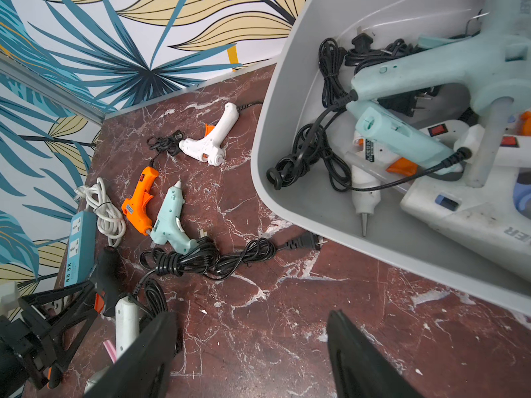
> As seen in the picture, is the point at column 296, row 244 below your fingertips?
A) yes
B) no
B
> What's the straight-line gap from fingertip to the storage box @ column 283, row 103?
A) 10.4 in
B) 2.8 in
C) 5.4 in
A
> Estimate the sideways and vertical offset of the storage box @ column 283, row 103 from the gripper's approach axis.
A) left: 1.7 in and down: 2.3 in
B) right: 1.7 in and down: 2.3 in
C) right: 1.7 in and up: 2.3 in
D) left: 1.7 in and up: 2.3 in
C
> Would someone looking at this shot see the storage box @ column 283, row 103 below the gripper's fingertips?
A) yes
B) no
B
